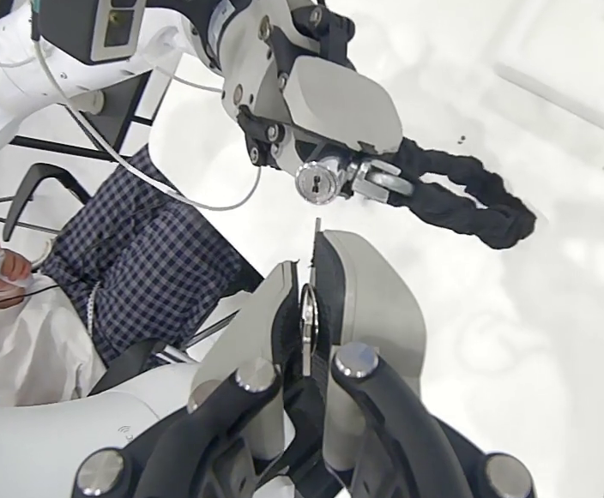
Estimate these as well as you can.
<question>What's the camera's distance to the point at (232, 399) in mm?</question>
<answer>The range from the camera to the point at (232, 399) is 80 millimetres.</answer>
<question>Check which of the point at (115, 405) and the key located at (309, 326) is farther from the camera.</question>
<answer>For the point at (115, 405) versus the key located at (309, 326), the deeper object is the point at (115, 405).</answer>
<question>Relative to the point at (210, 3), how far back does the point at (513, 170) sit in mm?</question>
<answer>The point at (513, 170) sits deeper in the scene than the point at (210, 3), by 154 millimetres.</answer>
<question>The point at (593, 376) — depth in mm?</question>
<answer>Seen from the camera, the point at (593, 376) lies at a depth of 369 millimetres.</answer>
<question>Judging from the image, how far is the key located at (309, 326) from the point at (593, 376) in mm?</question>
<answer>The distance separating the key located at (309, 326) and the point at (593, 376) is roughly 390 millimetres.</answer>
<question>I'd like the distance from the camera to the point at (317, 105). Answer in mm.</question>
<answer>The point at (317, 105) lies at roughly 171 millimetres from the camera.</answer>
<question>Report the point-to-point distance between the point at (317, 105) and the point at (115, 405). Answer in mm.</question>
<answer>The segment joining the point at (317, 105) and the point at (115, 405) has a length of 385 millimetres.</answer>
